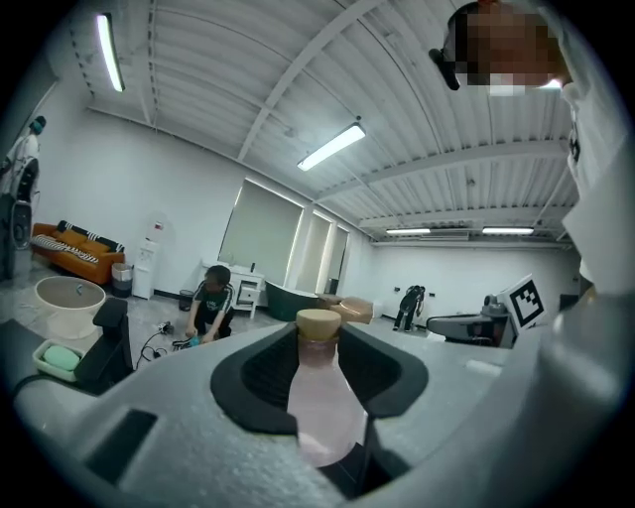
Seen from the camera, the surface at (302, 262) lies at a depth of 3.57 m.
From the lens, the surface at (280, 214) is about 3.32 m away.
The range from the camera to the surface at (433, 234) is 3.70 m.
